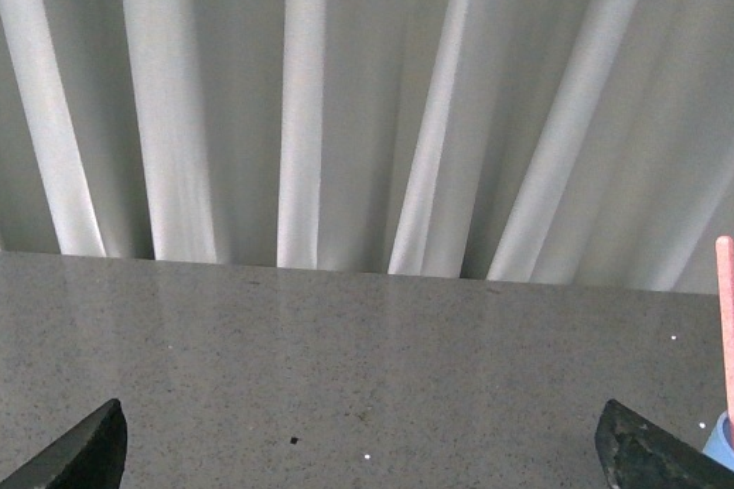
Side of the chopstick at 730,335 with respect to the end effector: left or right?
right

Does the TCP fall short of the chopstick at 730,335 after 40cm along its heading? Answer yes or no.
No

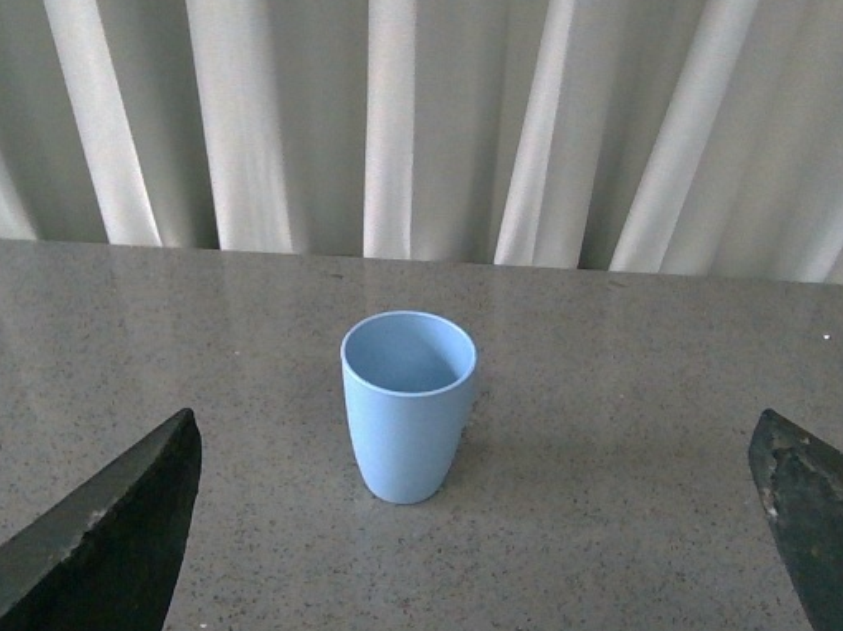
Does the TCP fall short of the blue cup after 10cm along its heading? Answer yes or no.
Yes

